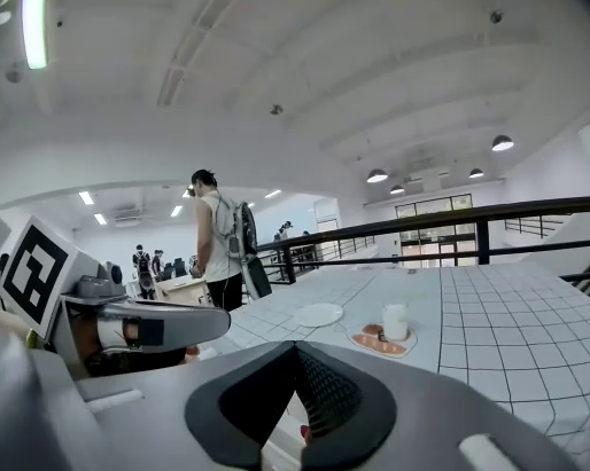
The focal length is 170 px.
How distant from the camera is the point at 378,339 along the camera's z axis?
12.18 inches

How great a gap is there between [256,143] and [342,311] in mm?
3311

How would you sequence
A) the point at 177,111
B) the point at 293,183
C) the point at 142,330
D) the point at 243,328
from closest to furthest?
the point at 142,330 → the point at 243,328 → the point at 177,111 → the point at 293,183

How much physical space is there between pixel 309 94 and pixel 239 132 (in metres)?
1.353

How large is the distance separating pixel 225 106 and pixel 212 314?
3.466 metres

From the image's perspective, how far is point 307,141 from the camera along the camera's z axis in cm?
387.1

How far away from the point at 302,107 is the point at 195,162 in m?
2.079

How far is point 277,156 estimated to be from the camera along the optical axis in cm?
335.3

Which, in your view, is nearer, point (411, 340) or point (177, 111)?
point (411, 340)

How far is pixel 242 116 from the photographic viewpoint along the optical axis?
2805mm

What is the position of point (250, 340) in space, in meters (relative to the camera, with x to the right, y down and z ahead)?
(-0.117, 0.275, 0.398)

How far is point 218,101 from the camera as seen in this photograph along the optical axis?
236.9 cm

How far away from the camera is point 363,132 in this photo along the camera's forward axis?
137.83 inches

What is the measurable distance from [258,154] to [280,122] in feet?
2.718

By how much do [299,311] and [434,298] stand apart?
0.428m

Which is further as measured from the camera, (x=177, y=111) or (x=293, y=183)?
(x=293, y=183)

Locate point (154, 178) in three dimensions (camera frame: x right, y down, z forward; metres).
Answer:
(-1.817, -0.784, 1.869)

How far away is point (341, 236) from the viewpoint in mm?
1084

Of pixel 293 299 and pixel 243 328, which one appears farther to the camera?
pixel 293 299

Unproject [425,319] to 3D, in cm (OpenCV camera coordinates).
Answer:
(31.7, 19.6, 33.1)

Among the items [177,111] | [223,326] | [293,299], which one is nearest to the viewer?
[223,326]

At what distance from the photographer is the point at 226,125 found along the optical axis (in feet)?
8.545

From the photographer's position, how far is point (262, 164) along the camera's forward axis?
3145 mm
